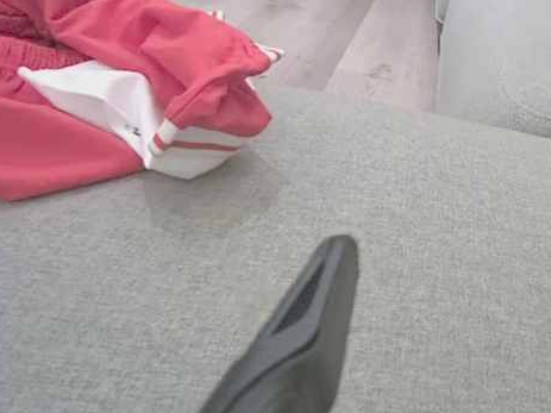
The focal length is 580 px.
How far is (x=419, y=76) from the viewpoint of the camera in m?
1.59

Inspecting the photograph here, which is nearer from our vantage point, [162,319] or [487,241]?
[162,319]

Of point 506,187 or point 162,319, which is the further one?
point 506,187

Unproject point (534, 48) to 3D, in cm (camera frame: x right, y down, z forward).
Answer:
(33.7, -21.5, 72.1)

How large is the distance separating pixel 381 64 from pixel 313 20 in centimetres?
36.7

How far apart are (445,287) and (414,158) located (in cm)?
12.2

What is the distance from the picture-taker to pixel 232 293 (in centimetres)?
24.5

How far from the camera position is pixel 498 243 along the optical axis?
27.5 centimetres

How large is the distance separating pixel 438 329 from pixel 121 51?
214 millimetres

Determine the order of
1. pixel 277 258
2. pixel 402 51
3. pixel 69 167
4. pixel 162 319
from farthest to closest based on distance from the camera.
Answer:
pixel 402 51 → pixel 69 167 → pixel 277 258 → pixel 162 319

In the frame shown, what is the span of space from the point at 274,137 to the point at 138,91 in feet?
0.26

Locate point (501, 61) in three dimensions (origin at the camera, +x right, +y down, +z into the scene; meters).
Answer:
(0.286, -0.192, 0.714)

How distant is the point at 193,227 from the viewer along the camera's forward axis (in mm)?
278

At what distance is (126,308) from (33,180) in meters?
0.09

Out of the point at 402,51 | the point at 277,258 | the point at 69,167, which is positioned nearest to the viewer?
the point at 277,258

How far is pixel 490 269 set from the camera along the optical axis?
259 millimetres

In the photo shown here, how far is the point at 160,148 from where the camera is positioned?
0.28 metres

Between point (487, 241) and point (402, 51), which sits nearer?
point (487, 241)

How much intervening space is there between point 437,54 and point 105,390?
175.1 cm

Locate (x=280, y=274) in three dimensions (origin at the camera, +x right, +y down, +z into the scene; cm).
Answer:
(0.3, 2.8, 25.4)

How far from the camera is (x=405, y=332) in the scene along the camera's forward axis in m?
0.23

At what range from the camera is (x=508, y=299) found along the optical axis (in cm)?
24.2

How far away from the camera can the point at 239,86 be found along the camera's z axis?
0.30 meters
